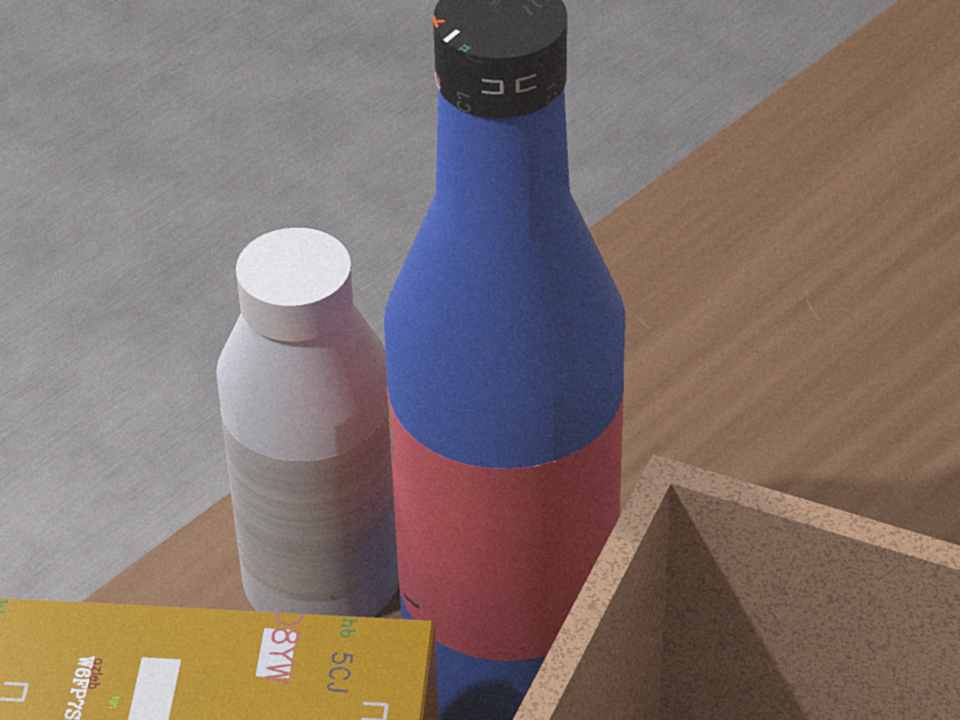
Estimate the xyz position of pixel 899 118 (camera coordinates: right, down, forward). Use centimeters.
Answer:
(14.7, -8.4, 91.6)

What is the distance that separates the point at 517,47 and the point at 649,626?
0.527 feet

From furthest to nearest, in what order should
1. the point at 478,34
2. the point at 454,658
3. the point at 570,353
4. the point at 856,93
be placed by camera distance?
1. the point at 856,93
2. the point at 454,658
3. the point at 570,353
4. the point at 478,34

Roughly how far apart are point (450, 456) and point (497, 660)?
3.04 inches

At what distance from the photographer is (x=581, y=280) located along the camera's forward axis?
2.049 feet

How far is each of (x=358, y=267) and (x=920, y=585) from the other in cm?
131.6

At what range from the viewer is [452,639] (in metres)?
0.697

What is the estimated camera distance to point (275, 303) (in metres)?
0.676

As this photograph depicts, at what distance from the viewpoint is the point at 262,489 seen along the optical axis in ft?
2.352

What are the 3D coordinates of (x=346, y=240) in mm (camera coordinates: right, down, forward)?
(-99, -88, 1938)

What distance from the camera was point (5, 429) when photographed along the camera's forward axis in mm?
1806

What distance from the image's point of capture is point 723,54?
82.15 inches

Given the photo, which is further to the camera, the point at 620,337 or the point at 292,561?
the point at 292,561

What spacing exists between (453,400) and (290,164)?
1385 mm

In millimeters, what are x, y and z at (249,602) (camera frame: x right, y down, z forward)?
(-67, 71, 765)

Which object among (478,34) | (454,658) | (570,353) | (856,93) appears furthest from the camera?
(856,93)

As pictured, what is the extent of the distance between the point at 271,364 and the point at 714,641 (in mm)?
137

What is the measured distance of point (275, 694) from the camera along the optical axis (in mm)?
658

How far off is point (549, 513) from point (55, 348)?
4.089 feet

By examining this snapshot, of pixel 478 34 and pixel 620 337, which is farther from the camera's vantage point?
pixel 620 337

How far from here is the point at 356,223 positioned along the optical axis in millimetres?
1951

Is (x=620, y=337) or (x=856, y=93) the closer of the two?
(x=620, y=337)

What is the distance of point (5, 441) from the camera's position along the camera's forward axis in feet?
5.899
